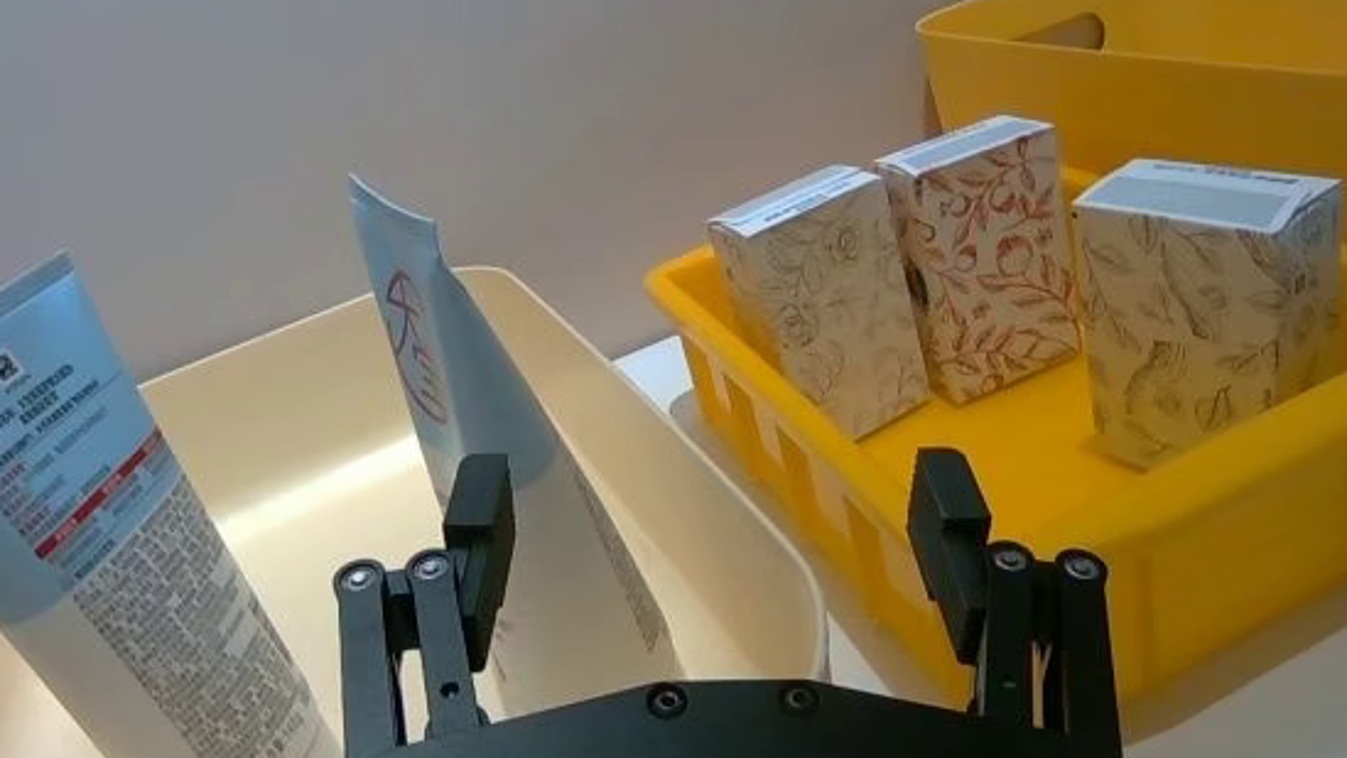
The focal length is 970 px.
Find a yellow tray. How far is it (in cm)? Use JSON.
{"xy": [1218, 540], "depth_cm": 23.5}
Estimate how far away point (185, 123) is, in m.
0.413
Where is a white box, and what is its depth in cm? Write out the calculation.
Position in the image: (810, 253)
Edge pixels: (787, 187), (872, 430)
Size in pixels = √((872 − 787)² + (430 − 187)²) = 257 px
Actual size ≈ 10.3 cm
Depth = focal length × actual size ÷ size in pixels = 970 × 10.3 ÷ 257 = 38.9 cm
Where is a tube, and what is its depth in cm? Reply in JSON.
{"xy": [40, 482], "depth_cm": 22.6}
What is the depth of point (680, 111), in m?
0.494
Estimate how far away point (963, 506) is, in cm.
16.6
